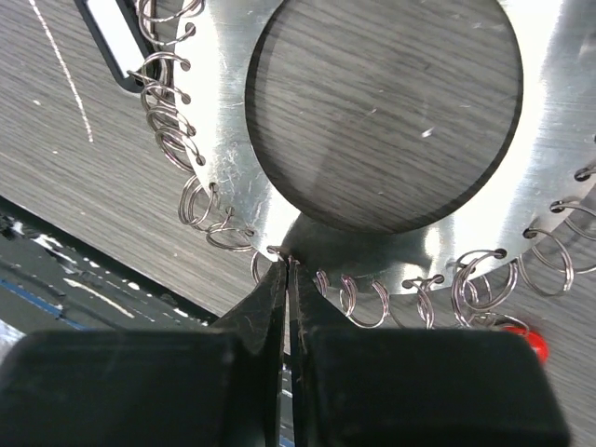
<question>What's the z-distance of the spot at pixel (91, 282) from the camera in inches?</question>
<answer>Its depth is about 8.4 inches.</answer>
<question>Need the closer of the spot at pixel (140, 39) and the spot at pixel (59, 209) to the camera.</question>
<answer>It's the spot at pixel (140, 39).</answer>
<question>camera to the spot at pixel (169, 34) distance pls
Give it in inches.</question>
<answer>That's 5.2 inches.</answer>
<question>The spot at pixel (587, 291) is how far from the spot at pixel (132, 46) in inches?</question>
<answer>It comes to 7.2 inches.</answer>
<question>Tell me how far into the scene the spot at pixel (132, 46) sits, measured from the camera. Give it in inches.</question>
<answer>That's 5.3 inches.</answer>
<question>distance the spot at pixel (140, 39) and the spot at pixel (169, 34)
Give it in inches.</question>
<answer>Around 0.4 inches, point to point.</answer>
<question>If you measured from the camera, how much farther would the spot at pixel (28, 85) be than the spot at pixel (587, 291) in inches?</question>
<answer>I'd say 1.5 inches.</answer>
